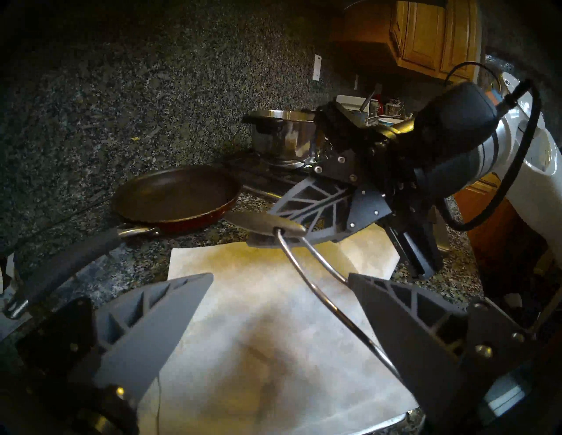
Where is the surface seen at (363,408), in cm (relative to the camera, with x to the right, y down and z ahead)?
(4.8, 11.0, 10.4)

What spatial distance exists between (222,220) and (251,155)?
1.033 feet

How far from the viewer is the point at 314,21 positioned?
770 millimetres

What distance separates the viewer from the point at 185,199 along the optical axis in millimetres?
357

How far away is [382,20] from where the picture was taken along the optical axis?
0.811 meters

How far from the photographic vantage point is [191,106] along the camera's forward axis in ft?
1.535

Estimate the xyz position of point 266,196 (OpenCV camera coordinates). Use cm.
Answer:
(-2.6, -4.2, 41.5)

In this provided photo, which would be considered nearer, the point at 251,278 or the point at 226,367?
the point at 226,367

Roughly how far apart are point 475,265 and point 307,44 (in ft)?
3.160

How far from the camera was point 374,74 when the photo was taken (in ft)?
6.121

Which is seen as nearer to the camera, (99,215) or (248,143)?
(99,215)

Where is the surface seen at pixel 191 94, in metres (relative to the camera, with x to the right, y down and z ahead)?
(-0.203, -0.286, 0.457)

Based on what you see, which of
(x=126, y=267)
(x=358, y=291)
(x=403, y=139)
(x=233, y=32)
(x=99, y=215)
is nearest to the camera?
(x=358, y=291)

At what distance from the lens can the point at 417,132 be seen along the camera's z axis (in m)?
0.113

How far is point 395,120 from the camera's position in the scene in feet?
3.826

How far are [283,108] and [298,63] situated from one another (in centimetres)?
19.7

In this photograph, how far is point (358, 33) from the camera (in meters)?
0.896

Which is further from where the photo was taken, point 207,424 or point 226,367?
point 226,367

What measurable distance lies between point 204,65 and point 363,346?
59.7 cm

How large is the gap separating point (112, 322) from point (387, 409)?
14.8 centimetres

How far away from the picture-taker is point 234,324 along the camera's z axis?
0.145 m

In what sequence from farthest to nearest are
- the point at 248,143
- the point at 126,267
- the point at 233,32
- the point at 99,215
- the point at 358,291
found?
the point at 248,143
the point at 233,32
the point at 99,215
the point at 126,267
the point at 358,291

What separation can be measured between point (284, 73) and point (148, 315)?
87.8 cm
